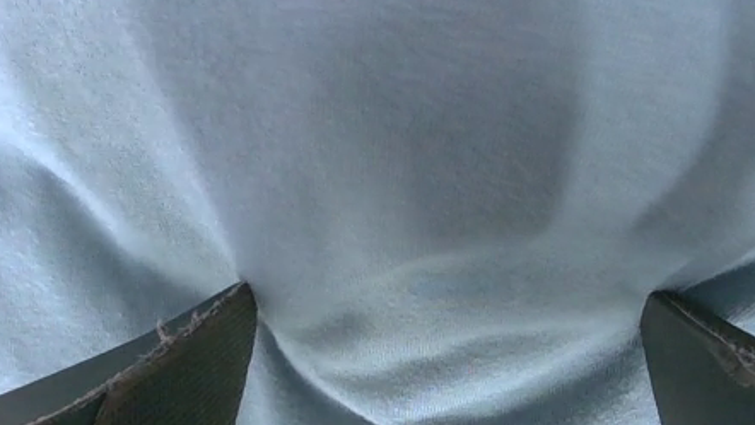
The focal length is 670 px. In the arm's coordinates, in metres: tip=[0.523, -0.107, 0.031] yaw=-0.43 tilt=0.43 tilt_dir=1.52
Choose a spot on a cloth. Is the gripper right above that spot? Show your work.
Cloth: pixel (465, 77)
Where the gripper would land: (454, 295)
Error right in the image ≈ 0.003 m
Error up in the image ≈ 0.051 m
Image right, in the arm's axes = (cos(yaw), sin(yaw)) = (cos(-0.43), sin(-0.43)) = (0.909, -0.417)
Image up, in the arm's axes = (-sin(yaw), cos(yaw)) = (0.417, 0.909)
Move = error right · image right + error up · image up = 0.003 · (0.909, -0.417) + 0.051 · (0.417, 0.909) = (0.024, 0.045) m
Target = tip + move = (0.523, -0.107) + (0.024, 0.045) = (0.547, -0.062) m
Length of the move = √(0.024² + 0.045²) = 0.051 m
Lined up (within 0.02 m)? 0.051 ≥ 0.02, so no
